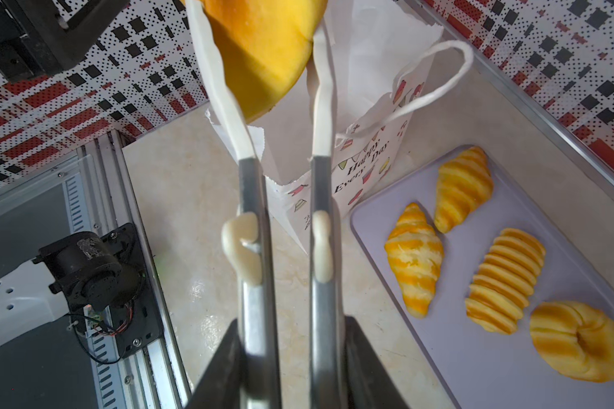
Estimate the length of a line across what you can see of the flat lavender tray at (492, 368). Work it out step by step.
Actual size ≈ 27.1 cm
Opposite edges: (426, 355), (586, 259)
Size in pixels = √((586 − 426)² + (355 − 259)²) = 187 px
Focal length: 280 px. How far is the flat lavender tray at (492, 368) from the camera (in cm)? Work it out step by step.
Depth = focal length × actual size ÷ size in pixels = 280 × 27.1 ÷ 187 = 40.6 cm
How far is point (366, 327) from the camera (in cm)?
41.5
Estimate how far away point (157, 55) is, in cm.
52.8
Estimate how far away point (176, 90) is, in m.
0.606
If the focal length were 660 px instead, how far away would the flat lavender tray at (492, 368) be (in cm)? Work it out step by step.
Depth = focal length × actual size ÷ size in pixels = 660 × 27.1 ÷ 187 = 95.6 cm
